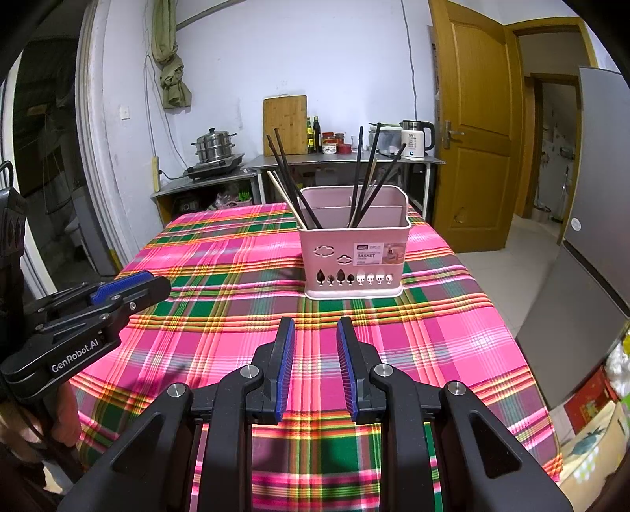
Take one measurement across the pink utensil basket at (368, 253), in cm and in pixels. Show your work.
True size ≈ 14.0 cm
Edges: (300, 243), (406, 240)
Size in the image = √((406 − 300)² + (243 − 240)²) = 106 px
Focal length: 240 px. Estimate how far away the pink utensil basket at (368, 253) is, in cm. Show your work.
Distance from the camera = focal length × true size / size in the image = 240 × 14.0 / 106 = 31.7 cm
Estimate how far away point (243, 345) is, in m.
0.29
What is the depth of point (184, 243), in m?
0.56
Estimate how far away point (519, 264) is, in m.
1.51
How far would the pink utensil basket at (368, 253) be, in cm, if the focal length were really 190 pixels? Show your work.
Distance from the camera = focal length × true size / size in the image = 190 × 14.0 / 106 = 25.1 cm
